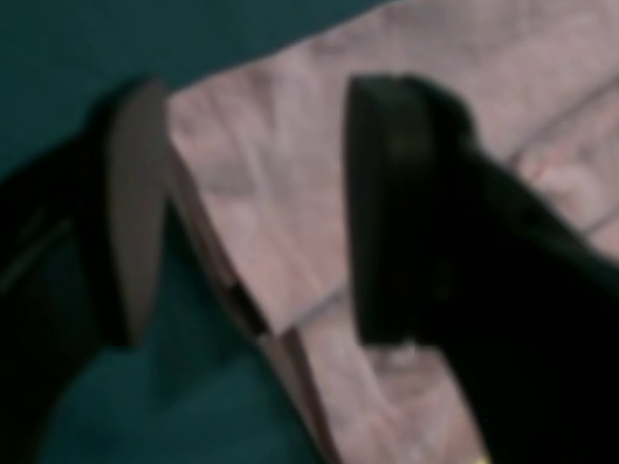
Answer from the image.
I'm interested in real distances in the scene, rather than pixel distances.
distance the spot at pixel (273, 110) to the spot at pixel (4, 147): 3.6 in.
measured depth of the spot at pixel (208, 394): 9.6 in.
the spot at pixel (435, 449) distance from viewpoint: 11.6 in.
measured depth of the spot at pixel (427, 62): 10.1 in.
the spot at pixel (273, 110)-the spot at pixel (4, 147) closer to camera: The spot at pixel (4, 147).
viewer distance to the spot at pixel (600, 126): 12.7 in.
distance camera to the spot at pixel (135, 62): 7.9 in.
